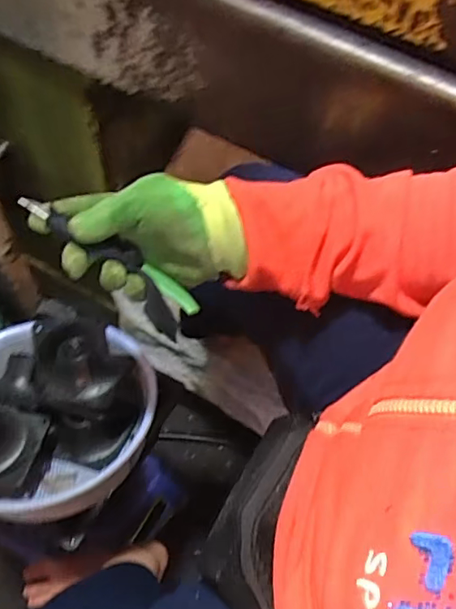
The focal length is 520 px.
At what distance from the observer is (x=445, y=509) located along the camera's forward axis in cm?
18.0

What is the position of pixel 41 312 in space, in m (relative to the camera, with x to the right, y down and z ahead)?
(-0.247, 0.014, 0.692)

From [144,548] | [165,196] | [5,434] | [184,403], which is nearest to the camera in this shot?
[165,196]

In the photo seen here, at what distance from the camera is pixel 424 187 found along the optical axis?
15.66 inches

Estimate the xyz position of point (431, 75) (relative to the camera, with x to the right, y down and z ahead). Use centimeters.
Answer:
(16.3, -17.8, 46.5)

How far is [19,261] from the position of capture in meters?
0.74

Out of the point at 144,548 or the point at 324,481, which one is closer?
the point at 324,481

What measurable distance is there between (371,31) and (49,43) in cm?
38.2

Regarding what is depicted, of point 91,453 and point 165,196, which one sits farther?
point 91,453

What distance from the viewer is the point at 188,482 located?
3.574 feet

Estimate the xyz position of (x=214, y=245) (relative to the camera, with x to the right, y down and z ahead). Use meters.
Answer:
(-0.010, -0.039, 0.388)

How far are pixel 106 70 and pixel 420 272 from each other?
449 mm

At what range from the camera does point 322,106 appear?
0.54 m

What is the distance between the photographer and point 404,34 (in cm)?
46.8

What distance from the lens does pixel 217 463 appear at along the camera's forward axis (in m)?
1.12

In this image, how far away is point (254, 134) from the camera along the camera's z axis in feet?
1.95

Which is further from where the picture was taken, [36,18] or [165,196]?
[36,18]

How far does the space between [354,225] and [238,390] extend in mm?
621

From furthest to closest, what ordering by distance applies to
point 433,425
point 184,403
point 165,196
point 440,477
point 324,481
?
point 184,403 > point 165,196 > point 324,481 > point 433,425 > point 440,477

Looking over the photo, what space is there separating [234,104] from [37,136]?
450 millimetres

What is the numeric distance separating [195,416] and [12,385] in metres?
0.60

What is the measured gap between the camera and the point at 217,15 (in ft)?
1.75
